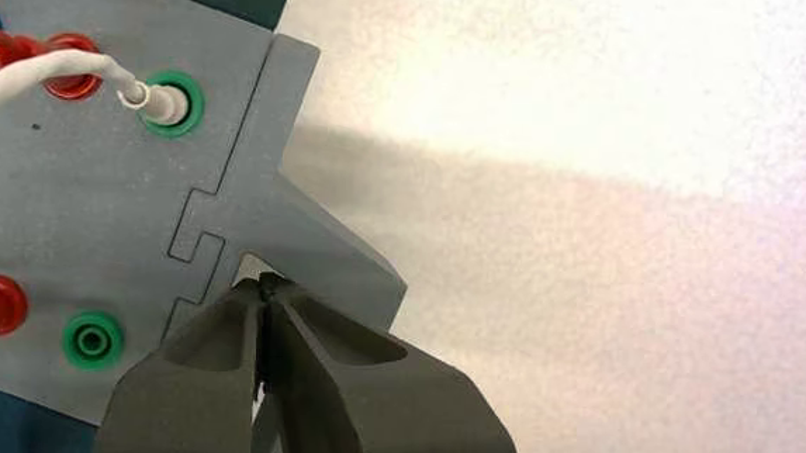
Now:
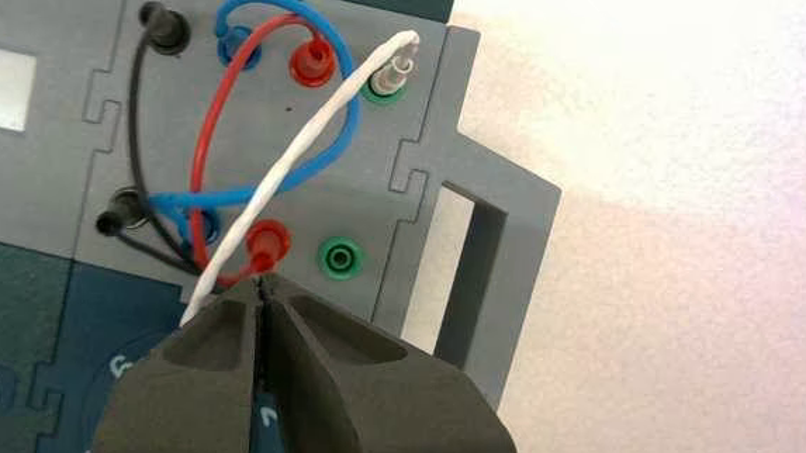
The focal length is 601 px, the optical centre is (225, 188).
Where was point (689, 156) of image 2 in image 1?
[785, 165]
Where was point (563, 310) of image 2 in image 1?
[610, 363]
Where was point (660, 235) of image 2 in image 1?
[740, 268]
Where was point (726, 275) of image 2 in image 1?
out of view
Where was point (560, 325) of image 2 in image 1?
[605, 382]
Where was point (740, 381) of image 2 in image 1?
out of view
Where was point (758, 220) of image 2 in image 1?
out of view
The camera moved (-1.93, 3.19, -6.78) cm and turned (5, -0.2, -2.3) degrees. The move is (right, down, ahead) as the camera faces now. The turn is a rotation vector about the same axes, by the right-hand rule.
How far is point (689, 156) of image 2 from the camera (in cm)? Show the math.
Same point in image 1: (785, 165)
Lens distortion: small
Without the rotation = (785, 165) rotated by (-5, 0.2, 2.3) degrees = (790, 240)
Shift in x = 790 - 689 = 101 px
Pixels from centre = 790 - 225 = 565 px
Depth = (focal length · move right - pixels from centre · move ahead) / shift = (601 · (-1.93) - 565 · (-6.78)) / 101 = (-1159.93 - (-3830.7)) / 101 = 2670.77 / 101 = 26.4 cm
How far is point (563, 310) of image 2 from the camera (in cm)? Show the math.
Same point in image 1: (610, 363)
Lens distortion: small
Without the rotation = (610, 363) rotated by (-5, 0.2, 2.3) degrees = (616, 438)
Shift in y = 438 - 310 = 128 px
Pixels from centre = 438 - 188 = 250 px
Depth = (focal length · move down - pixels from centre · move ahead) / shift = (601 · 3.19 - 250 · (-6.78)) / 128 = (1917.19 - (-1695)) / 128 = 3612.19 / 128 = 28.2 cm
